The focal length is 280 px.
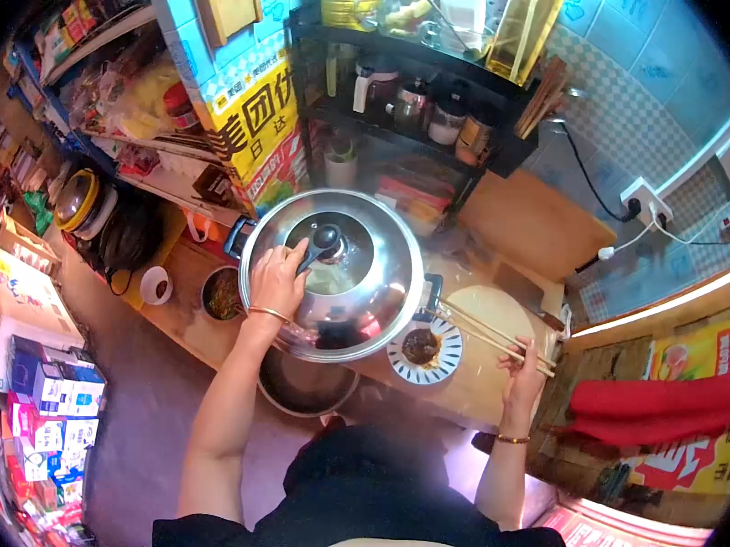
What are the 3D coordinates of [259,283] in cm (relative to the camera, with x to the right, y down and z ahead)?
(-14.3, 1.2, 36.5)

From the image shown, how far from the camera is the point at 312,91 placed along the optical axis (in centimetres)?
52.6

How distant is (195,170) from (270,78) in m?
0.581

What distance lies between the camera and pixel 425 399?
0.711 m

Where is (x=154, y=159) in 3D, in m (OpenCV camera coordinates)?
(-0.728, -0.407, 0.714)

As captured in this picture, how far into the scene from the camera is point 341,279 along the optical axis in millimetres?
637

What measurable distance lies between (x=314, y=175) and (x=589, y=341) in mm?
1144

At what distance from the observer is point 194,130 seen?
0.417 metres

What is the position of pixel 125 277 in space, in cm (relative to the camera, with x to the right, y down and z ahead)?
(-111.3, 0.4, 95.8)

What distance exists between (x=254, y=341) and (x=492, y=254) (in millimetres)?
744

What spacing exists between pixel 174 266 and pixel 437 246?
1022 millimetres

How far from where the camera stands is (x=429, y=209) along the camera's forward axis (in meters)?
0.706

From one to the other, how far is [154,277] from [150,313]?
16.4 centimetres

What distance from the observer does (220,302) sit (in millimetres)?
897

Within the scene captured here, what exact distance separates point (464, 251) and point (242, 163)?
64.9 centimetres

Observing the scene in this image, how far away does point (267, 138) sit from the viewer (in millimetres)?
478

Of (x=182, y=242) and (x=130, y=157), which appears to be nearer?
(x=130, y=157)

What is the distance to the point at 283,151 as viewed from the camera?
562mm

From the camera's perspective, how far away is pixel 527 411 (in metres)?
0.337
